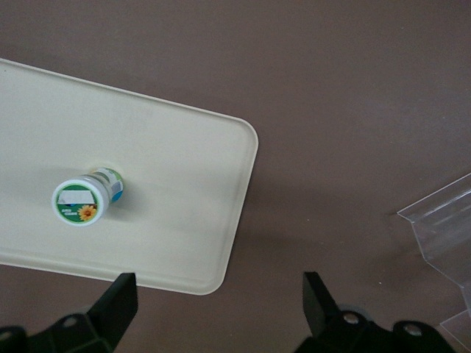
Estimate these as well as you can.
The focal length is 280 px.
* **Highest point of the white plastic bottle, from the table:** 8.7cm.
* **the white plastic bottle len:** 9.3cm.
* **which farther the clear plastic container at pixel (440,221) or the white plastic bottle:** The clear plastic container.
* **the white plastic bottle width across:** 5.1cm.
